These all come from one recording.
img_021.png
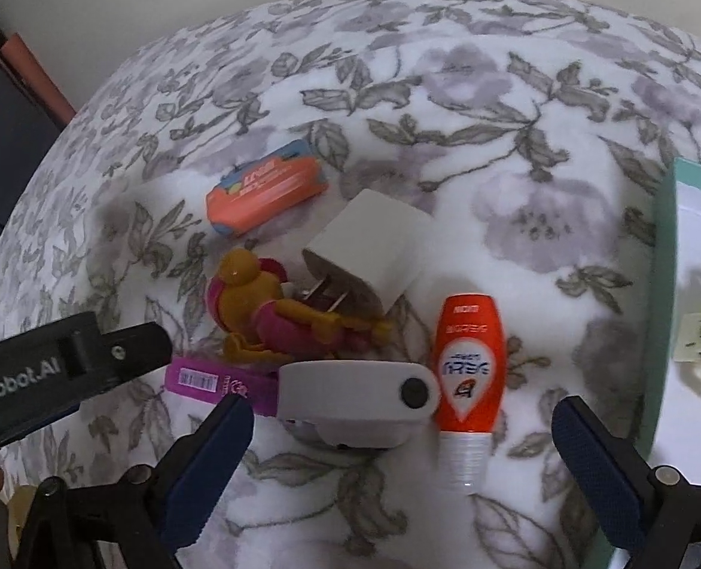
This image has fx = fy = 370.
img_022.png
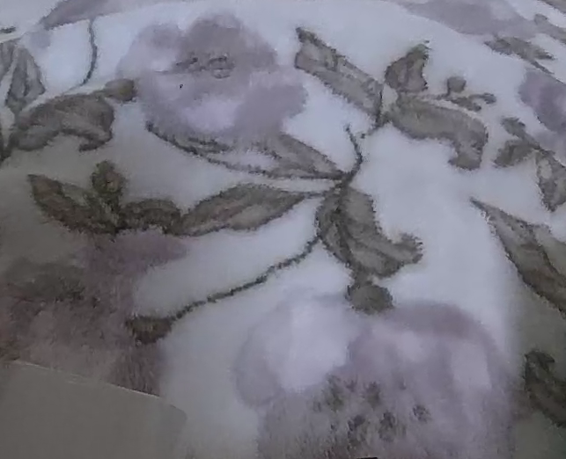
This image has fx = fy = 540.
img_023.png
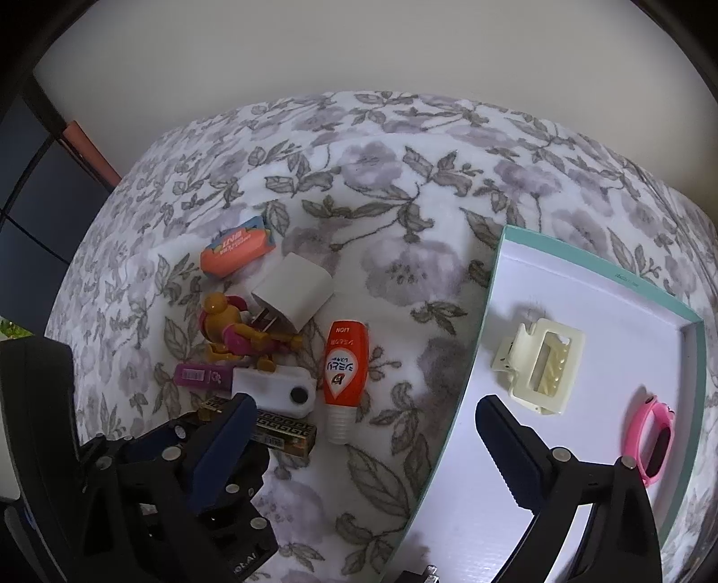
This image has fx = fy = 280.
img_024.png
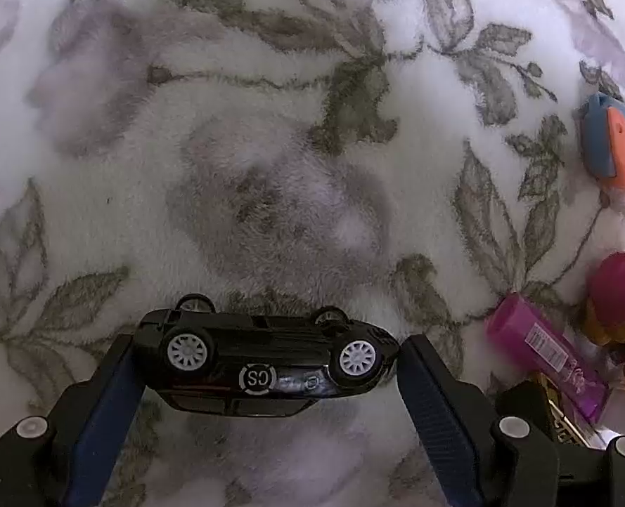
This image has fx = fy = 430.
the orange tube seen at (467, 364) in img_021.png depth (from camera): 0.123 m
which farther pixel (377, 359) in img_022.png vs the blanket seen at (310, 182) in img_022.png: The blanket seen at (310, 182) in img_022.png
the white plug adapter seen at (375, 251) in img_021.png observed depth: 0.143 m
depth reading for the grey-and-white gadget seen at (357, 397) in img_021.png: 0.106 m
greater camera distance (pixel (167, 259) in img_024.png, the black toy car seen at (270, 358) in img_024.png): Pixel (167, 259) in img_024.png
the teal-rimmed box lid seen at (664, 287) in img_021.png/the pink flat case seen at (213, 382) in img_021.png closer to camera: The teal-rimmed box lid
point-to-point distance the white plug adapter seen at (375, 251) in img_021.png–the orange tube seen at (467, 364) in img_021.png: 0.056 m
